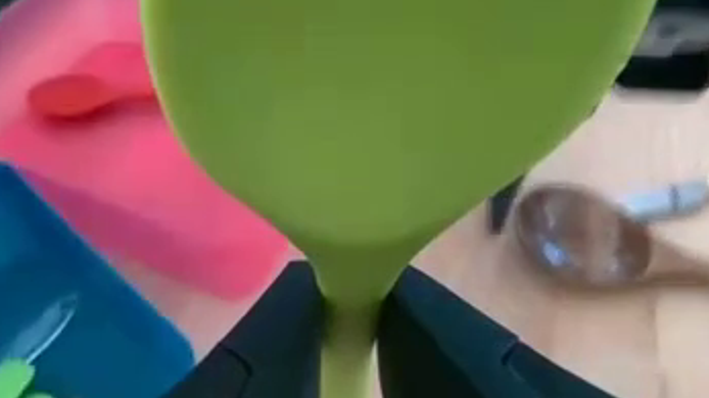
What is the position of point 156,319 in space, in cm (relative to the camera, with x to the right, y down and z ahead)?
(-8.5, 5.2, 27.7)

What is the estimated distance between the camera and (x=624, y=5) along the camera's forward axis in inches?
3.26

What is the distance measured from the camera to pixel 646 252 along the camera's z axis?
0.360m

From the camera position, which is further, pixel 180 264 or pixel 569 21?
pixel 180 264

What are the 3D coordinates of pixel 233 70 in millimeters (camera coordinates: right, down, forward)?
(-16, -17, 84)

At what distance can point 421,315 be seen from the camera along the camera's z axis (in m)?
0.086

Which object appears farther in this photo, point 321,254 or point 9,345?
point 9,345

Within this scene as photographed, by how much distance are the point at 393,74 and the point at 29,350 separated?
320mm

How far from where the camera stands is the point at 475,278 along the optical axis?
365 mm

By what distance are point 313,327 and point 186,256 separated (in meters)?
0.275

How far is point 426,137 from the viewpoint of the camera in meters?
0.089

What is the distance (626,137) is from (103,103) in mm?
346

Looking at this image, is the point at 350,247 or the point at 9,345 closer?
the point at 350,247

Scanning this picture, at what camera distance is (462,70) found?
3.35 inches

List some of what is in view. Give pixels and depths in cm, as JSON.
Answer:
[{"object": "green spatula", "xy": [415, 21], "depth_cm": 8.2}]

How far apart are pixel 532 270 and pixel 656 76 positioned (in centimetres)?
15.3

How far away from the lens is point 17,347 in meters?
0.334

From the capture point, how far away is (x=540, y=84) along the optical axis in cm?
8.7
